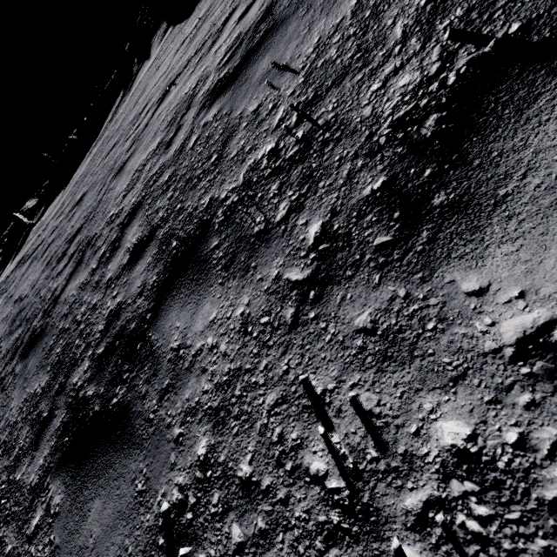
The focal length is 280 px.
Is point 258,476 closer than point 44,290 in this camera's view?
Yes

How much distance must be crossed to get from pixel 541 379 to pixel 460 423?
0.25m

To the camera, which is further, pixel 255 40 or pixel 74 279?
pixel 74 279

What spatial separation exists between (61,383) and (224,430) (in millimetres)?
3088

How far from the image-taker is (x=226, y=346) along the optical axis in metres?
1.67

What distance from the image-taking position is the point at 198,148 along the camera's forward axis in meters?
3.23

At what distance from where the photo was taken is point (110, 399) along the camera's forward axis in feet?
7.90

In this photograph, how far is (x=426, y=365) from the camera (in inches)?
37.3

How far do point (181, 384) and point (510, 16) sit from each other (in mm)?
2552

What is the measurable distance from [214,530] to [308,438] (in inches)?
26.1

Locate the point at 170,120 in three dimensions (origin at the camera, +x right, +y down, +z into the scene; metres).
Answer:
(-1.89, -2.75, 4.85)

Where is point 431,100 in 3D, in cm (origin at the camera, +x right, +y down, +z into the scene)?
(73, -85, 133)

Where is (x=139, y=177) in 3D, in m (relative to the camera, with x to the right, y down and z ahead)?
(-2.33, -1.69, 4.68)

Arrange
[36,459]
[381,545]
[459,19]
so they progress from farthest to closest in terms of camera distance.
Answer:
[36,459] > [459,19] > [381,545]

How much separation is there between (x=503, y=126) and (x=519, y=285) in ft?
2.12

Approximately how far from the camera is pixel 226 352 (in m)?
1.66

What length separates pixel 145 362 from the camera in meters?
2.25

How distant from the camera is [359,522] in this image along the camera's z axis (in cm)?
91

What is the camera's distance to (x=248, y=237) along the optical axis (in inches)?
76.5

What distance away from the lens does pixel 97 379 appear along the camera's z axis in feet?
9.00

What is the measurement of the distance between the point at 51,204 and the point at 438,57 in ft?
161

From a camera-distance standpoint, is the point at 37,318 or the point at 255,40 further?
the point at 37,318

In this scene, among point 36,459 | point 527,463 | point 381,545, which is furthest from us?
point 36,459
